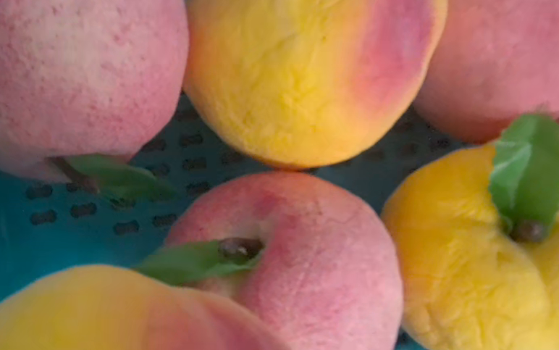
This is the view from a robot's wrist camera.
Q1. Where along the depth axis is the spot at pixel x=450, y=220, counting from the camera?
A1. The depth is 0.168 meters.

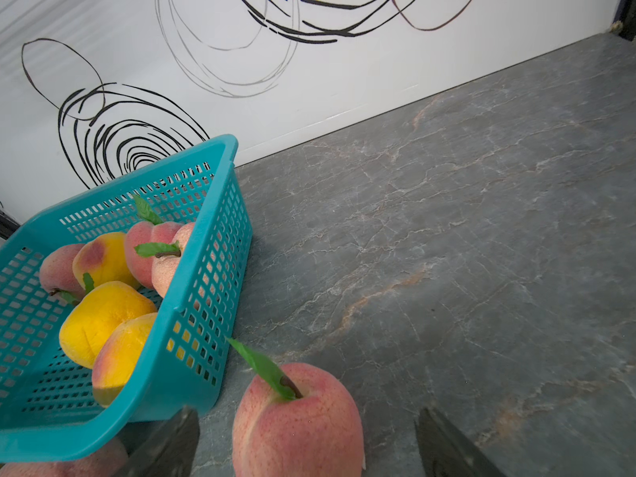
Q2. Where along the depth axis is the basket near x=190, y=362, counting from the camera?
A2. The depth is 0.179 meters.

